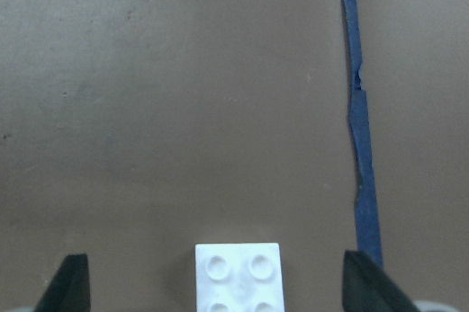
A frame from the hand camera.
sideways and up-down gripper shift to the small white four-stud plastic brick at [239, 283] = right: 0.9 cm / down: 0.4 cm
